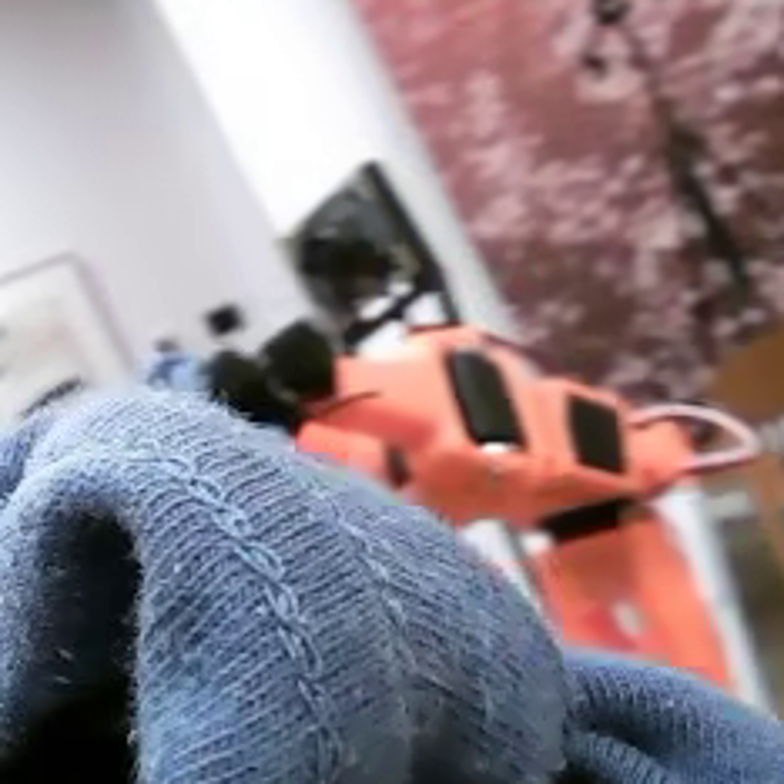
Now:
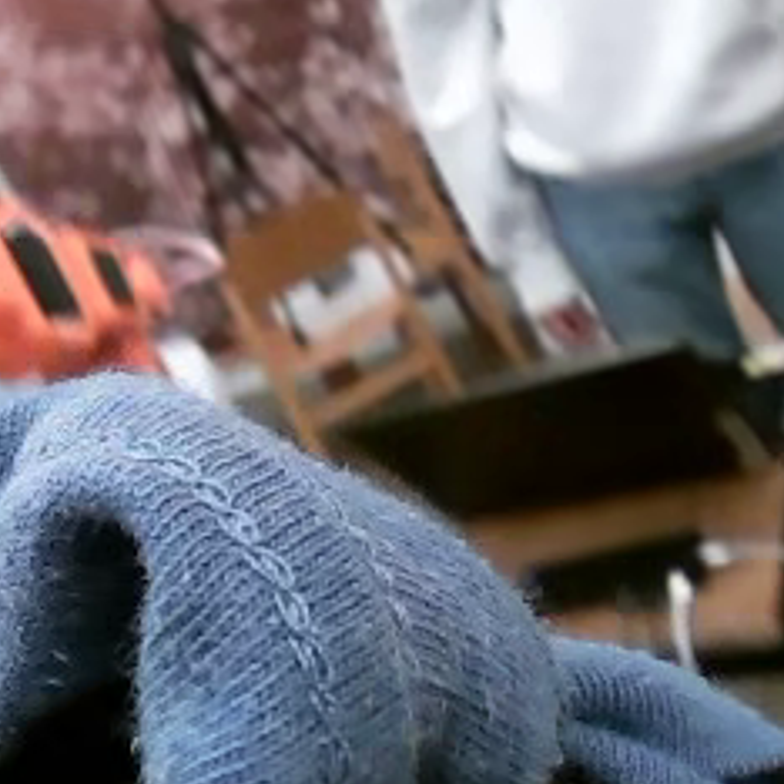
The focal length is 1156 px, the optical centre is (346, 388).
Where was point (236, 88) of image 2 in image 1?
[738, 194]
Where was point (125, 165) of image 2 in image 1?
[611, 274]
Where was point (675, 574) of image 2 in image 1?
out of view
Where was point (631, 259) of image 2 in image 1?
out of view
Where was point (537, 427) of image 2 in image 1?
out of view
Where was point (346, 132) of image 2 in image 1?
out of view
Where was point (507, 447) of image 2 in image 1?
out of view
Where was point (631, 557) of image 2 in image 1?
out of view
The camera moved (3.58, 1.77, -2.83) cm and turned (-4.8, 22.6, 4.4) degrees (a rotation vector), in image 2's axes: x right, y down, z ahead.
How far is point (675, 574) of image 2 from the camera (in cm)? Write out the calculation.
In image 1: out of view, so can't triangulate
Depth ≈ 82.8 cm
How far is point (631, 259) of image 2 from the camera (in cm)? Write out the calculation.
In image 1: out of view, so can't triangulate
Depth ≈ 108.5 cm
